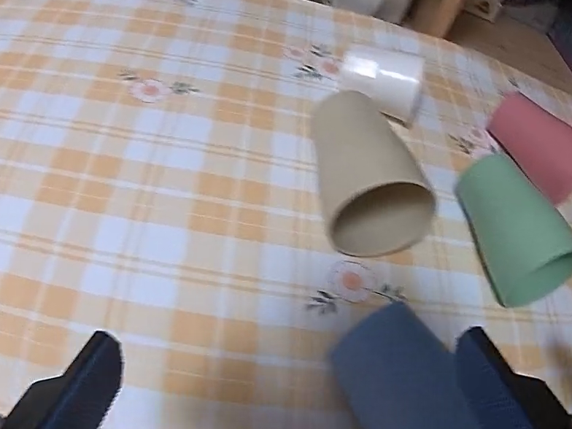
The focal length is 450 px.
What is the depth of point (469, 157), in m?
0.40
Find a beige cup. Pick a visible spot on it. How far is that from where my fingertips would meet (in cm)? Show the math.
Where the fingertips would meet: pixel (284, 324), depth ≈ 13.1 cm
Beige cup: pixel (396, 221), depth ≈ 30.2 cm
Ahead = object depth - fingertip depth = 30.2 - 13.1 = 17.1 cm
Right of the fingertips ≈ 7.6 cm
Down from the fingertips ≈ -2.5 cm
Distance = √(ahead² + right² + down²) = √(17.1² + 7.6² + (-2.5)²) = 18.9 cm
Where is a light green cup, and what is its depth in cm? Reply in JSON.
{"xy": [530, 251], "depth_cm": 26.1}
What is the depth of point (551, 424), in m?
0.07
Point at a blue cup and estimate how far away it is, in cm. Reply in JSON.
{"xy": [396, 373], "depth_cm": 19.7}
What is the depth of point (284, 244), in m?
0.29
